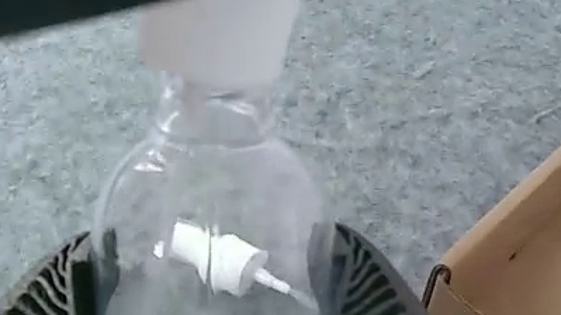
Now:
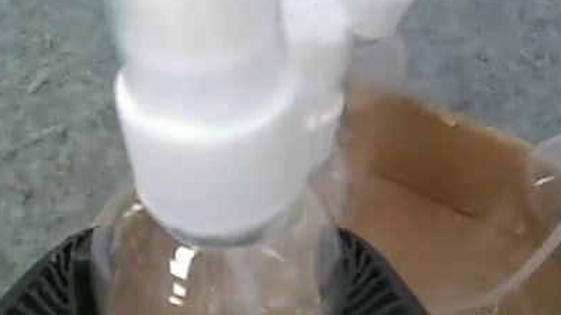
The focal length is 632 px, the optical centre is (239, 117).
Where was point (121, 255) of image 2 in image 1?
moved
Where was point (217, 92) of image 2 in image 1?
moved
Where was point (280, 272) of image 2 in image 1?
moved
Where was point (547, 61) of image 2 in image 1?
out of view
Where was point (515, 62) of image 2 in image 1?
out of view
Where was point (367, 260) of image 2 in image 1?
on the gripper
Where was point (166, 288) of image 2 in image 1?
moved
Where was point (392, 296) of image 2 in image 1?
on the gripper
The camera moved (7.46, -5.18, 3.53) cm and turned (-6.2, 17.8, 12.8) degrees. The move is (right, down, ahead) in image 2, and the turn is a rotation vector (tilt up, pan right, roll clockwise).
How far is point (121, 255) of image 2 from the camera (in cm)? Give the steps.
Match in image 1: it moved, so can't triangulate
Depth by eye ≈ 11.6 cm
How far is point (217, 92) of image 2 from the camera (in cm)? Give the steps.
Match in image 1: it moved, so can't triangulate
Depth by eye ≈ 8.1 cm
